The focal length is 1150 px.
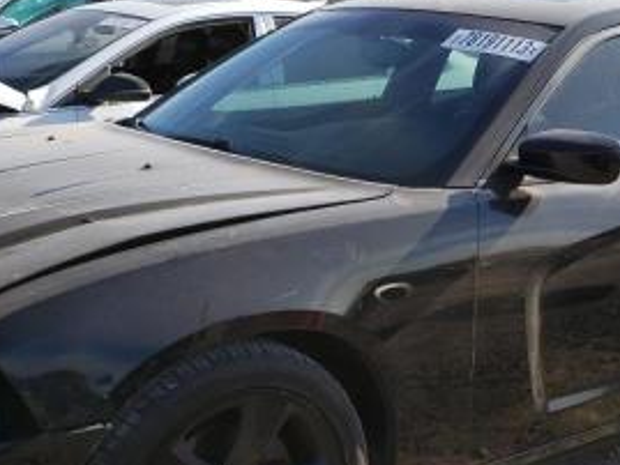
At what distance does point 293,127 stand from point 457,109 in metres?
0.54

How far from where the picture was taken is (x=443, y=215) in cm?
317

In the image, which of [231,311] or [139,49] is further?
[139,49]

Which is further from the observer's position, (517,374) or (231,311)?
(517,374)

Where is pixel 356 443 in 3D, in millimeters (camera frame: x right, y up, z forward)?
(120, -548, 2958)

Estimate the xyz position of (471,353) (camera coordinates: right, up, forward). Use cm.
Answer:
(45, -34, 319)

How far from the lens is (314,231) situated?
2.97 meters

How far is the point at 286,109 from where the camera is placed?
385 centimetres

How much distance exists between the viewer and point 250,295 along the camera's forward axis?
9.04 ft

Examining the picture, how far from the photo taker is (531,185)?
334 cm

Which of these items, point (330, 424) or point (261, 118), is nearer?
point (330, 424)

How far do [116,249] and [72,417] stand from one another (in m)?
0.44

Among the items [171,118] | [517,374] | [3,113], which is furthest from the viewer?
[3,113]

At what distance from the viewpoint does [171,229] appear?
2851 millimetres

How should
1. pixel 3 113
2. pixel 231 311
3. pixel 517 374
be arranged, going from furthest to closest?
pixel 3 113 > pixel 517 374 > pixel 231 311

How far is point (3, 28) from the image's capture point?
10.3 m

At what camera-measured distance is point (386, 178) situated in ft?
10.8

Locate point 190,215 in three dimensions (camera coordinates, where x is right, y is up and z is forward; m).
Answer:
(-0.30, 0.04, 2.94)

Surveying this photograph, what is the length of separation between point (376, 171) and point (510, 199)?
0.39m

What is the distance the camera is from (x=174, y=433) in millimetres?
2636

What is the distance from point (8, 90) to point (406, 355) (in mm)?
4059

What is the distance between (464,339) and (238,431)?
74 centimetres

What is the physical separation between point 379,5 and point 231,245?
5.51 ft
